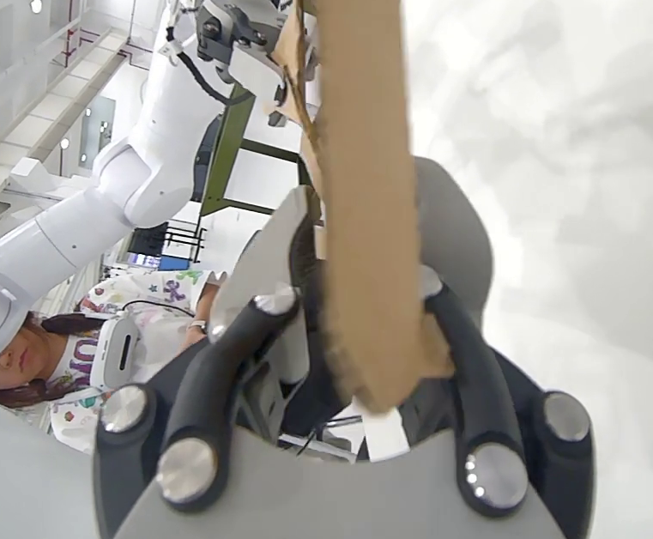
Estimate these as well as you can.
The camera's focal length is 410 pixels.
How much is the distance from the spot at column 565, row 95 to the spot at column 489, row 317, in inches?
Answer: Roughly 7.3 in
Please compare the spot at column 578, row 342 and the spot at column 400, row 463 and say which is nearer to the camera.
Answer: The spot at column 400, row 463
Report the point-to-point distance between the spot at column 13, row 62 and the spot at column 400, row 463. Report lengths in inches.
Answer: Roughly 295.3 in
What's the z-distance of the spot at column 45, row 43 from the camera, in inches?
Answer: Roughly 222.0 in
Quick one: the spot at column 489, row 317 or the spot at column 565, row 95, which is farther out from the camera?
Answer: The spot at column 489, row 317
